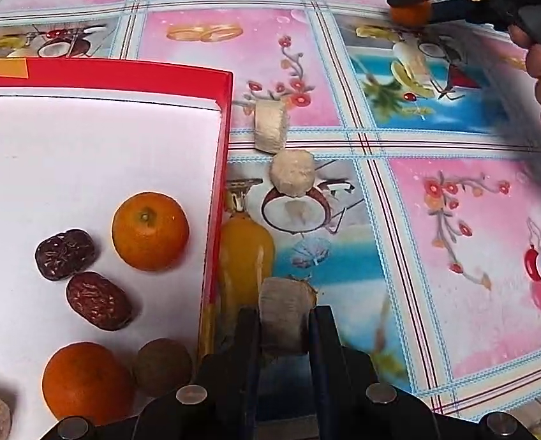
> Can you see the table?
Yes.
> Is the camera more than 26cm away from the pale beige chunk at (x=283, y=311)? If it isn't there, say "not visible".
No.
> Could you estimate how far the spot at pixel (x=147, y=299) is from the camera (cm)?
15.6cm.
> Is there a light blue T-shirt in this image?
No.
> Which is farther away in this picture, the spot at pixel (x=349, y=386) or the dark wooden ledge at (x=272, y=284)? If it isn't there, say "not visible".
not visible
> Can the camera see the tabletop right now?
Yes.
